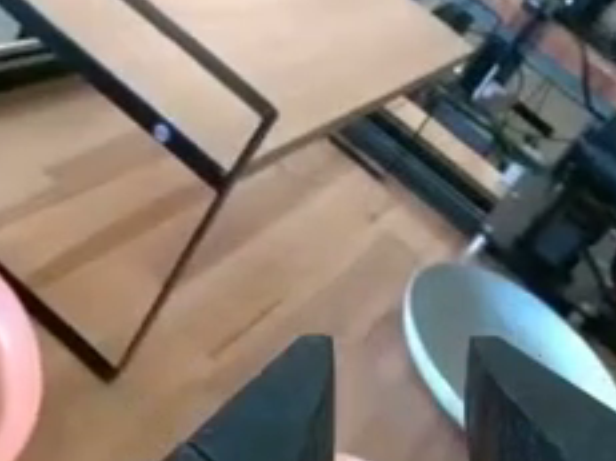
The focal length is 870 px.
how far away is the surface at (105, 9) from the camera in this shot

41.2 cm

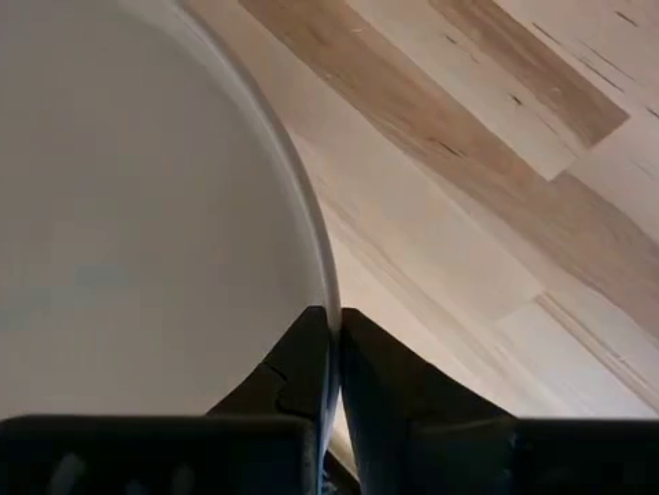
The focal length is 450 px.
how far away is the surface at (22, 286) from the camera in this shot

14.2 cm

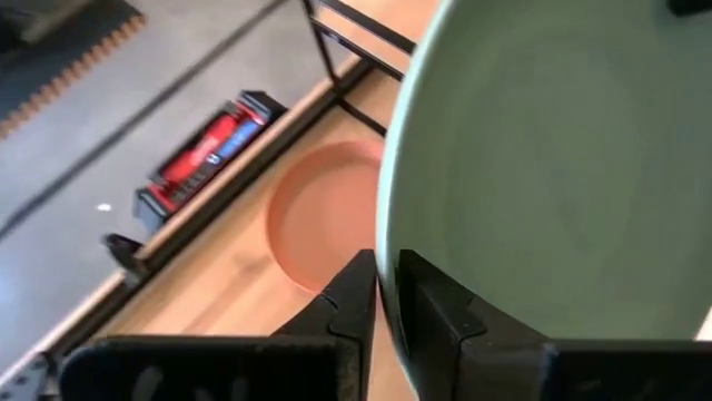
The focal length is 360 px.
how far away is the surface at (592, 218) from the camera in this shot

14.4 cm

